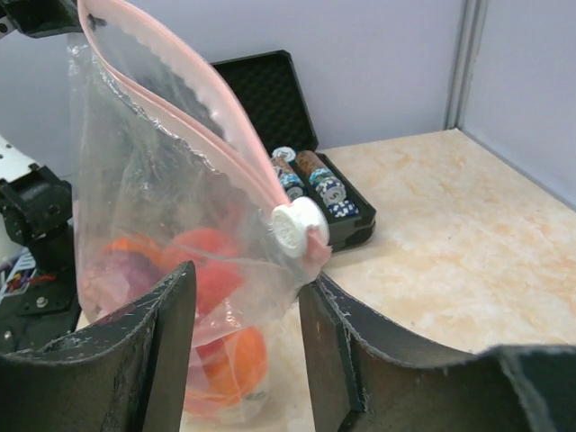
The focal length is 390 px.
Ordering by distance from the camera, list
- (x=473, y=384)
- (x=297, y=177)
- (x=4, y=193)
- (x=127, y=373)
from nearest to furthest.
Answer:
1. (x=473, y=384)
2. (x=127, y=373)
3. (x=4, y=193)
4. (x=297, y=177)

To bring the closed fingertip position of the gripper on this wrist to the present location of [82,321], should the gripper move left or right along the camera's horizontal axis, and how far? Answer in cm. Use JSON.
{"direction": "left", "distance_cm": 24.6}

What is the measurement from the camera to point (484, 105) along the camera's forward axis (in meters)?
0.799

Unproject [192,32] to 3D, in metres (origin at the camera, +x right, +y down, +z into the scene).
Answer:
(-0.175, -0.332, 0.693)

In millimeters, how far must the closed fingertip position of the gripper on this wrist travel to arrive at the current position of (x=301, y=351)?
304

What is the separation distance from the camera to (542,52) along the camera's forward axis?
644 millimetres

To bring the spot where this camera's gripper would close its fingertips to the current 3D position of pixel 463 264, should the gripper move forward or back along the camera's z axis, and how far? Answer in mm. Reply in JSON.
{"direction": "forward", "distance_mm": 367}

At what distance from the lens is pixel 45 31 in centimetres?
24.2

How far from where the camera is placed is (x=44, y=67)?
67.5cm

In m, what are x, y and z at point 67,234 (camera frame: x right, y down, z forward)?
(-0.312, 0.026, 0.527)

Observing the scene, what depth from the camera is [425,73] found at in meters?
0.823

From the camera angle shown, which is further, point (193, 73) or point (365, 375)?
point (193, 73)

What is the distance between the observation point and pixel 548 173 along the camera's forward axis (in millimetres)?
668

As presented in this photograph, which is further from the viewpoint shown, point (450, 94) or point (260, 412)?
point (450, 94)

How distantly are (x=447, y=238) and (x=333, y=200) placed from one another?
0.166 meters

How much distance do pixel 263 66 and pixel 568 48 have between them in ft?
1.551

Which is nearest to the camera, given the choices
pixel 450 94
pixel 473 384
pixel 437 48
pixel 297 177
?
pixel 473 384

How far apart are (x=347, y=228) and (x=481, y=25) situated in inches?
21.00

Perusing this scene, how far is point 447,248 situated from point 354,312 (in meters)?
0.488

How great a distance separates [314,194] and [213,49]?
1.176 ft

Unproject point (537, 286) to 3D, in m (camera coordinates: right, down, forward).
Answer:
(0.293, 0.083, 0.478)

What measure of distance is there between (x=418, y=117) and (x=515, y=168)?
23.8 cm

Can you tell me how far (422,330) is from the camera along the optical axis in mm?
436

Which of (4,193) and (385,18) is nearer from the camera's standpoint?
(4,193)

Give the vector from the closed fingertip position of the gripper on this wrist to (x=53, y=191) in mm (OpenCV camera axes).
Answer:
(-291, -54, 335)

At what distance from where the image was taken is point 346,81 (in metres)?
0.801

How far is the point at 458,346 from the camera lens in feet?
1.368
